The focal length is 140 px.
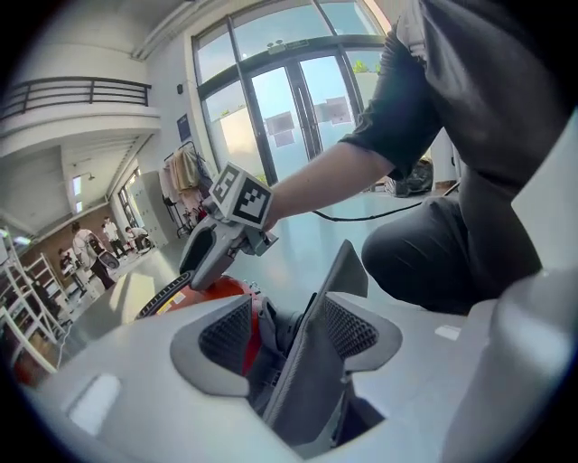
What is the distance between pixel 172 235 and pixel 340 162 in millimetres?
3368

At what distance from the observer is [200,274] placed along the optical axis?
169 mm

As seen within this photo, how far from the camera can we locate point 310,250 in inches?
39.55

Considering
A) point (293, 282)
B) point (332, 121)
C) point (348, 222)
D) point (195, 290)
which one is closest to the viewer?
point (195, 290)

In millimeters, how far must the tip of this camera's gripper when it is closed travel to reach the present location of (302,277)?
707

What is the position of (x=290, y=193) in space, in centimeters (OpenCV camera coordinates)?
(0.3, -6.2, 23.8)

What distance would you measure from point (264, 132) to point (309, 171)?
216.2 cm

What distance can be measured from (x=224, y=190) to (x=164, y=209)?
3257 mm

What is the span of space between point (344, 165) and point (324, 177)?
42 millimetres

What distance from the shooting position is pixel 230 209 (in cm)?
15.8

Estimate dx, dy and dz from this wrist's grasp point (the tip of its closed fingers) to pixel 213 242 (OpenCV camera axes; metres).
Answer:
(-0.121, -0.031, 0.080)

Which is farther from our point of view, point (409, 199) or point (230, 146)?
point (230, 146)

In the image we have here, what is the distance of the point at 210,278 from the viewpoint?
17.7cm

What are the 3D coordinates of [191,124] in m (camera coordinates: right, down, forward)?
(-1.595, -1.716, 1.630)

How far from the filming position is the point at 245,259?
1.079 metres

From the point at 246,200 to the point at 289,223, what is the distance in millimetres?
1390

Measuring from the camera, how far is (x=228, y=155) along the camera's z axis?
210.1 centimetres

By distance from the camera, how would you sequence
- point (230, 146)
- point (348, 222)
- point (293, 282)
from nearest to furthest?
point (293, 282) → point (348, 222) → point (230, 146)

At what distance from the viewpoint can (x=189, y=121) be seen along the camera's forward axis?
1.611m

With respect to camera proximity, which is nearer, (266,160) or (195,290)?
(195,290)

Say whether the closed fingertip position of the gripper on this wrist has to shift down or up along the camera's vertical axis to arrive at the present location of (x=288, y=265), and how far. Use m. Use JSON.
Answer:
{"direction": "down", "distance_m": 0.200}

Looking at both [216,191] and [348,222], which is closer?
[216,191]

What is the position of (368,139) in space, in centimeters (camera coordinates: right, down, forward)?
(14.1, -15.6, 19.5)

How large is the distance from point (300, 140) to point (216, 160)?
1.514 metres

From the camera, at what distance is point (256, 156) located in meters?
2.049

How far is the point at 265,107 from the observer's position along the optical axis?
1.666 m

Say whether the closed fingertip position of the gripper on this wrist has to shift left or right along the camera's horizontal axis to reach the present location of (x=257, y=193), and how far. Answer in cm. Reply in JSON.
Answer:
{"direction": "left", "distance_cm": 5.0}
